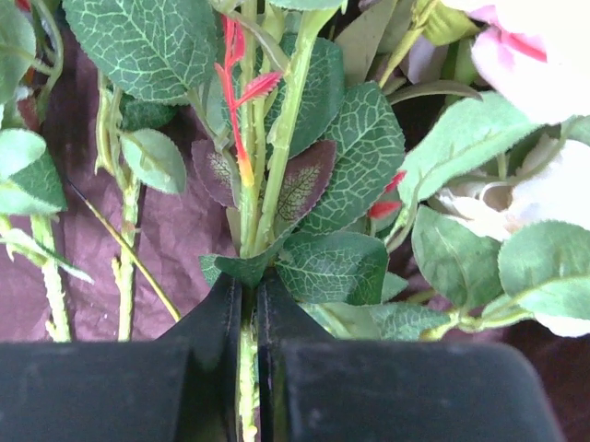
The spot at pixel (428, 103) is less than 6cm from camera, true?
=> No
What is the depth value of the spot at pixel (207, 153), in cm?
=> Roughly 12.5cm
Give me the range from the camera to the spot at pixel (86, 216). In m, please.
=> Roughly 0.157m
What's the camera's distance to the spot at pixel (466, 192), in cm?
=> Roughly 13.9cm
